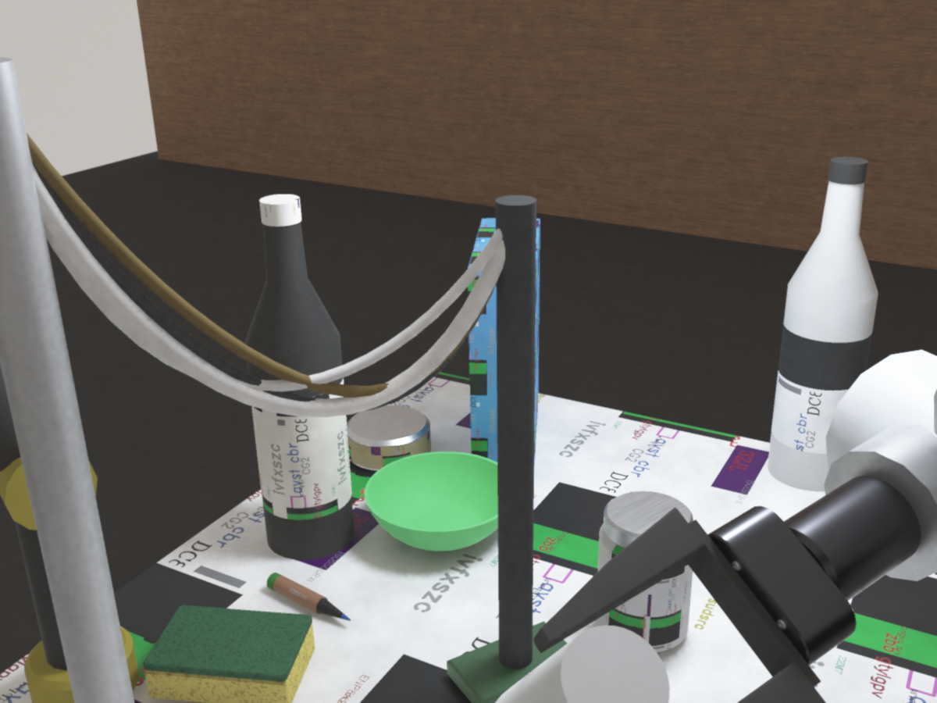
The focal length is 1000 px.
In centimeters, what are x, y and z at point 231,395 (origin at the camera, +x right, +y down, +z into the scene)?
(-12.3, 2.3, 52.2)

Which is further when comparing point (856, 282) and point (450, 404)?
point (450, 404)

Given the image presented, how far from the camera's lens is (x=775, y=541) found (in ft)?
1.654

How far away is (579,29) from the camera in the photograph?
448.2 cm

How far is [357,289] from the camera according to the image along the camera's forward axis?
3935 millimetres

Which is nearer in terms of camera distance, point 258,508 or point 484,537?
point 484,537

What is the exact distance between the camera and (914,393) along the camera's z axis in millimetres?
576

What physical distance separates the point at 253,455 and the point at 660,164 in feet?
8.386

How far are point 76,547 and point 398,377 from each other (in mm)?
192

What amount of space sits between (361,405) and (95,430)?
251.6 cm

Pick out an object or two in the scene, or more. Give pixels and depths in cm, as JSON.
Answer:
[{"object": "can", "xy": [386, 436], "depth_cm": 97.4}, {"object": "bottle", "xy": [823, 333], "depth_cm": 87.4}]

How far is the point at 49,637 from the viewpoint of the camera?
66.5cm

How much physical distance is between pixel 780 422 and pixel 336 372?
53.0 centimetres

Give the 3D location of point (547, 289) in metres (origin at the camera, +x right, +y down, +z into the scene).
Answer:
(0.308, -0.241, 3.895)

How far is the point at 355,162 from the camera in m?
5.418

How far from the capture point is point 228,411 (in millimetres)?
2962

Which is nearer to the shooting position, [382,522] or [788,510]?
[382,522]

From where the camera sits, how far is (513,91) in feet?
15.634
